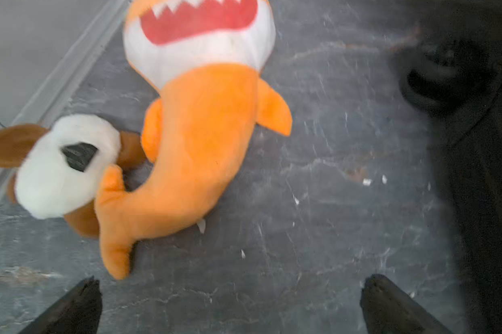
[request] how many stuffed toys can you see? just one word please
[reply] two
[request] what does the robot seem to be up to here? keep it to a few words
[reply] picking up soft toys
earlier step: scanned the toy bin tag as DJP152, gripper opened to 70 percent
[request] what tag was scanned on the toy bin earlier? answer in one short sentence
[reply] the toy bin tag was scanned as DJP152.
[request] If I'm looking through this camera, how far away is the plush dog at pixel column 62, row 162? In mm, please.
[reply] Approx. 172 millimeters
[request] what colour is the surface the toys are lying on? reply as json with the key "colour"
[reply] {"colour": "grey"}
